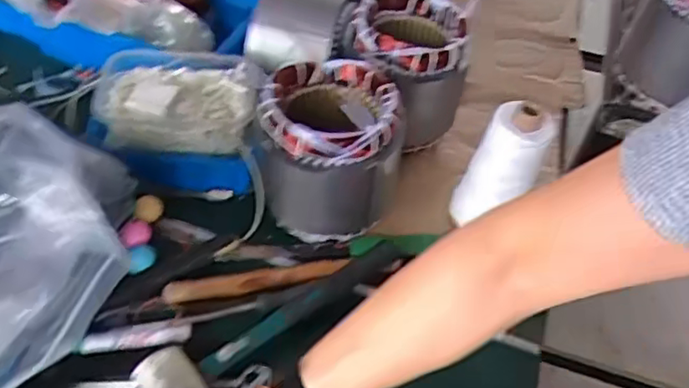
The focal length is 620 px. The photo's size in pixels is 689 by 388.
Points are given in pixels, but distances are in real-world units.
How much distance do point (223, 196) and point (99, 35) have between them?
0.254m

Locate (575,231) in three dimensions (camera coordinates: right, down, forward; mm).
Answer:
(130, 21, 351)

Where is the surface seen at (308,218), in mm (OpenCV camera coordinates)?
(-39, 27, 688)

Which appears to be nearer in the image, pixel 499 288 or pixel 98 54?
pixel 499 288

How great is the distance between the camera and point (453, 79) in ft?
2.372

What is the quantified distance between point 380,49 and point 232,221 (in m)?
0.266

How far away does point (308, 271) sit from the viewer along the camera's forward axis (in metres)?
0.664

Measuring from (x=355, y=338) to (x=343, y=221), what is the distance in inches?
11.26

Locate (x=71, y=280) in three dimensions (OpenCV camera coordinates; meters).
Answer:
(-0.215, 0.068, 0.490)

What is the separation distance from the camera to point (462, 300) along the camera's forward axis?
38.3 cm

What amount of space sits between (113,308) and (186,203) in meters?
0.152

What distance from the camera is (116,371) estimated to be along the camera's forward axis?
23.19 inches

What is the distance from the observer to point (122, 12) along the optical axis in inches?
29.65

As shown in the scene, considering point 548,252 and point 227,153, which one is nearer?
point 548,252

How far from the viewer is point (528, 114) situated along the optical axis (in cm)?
64.0

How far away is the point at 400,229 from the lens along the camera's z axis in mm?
738

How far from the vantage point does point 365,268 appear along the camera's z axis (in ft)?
2.225

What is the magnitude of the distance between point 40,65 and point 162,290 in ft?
1.324

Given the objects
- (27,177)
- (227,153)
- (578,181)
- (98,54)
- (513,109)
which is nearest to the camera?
(578,181)

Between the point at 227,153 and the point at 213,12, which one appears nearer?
the point at 227,153

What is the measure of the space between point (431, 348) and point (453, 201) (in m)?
0.377

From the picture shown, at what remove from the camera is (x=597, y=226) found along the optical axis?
342mm

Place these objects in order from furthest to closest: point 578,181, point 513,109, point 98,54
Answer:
1. point 98,54
2. point 513,109
3. point 578,181
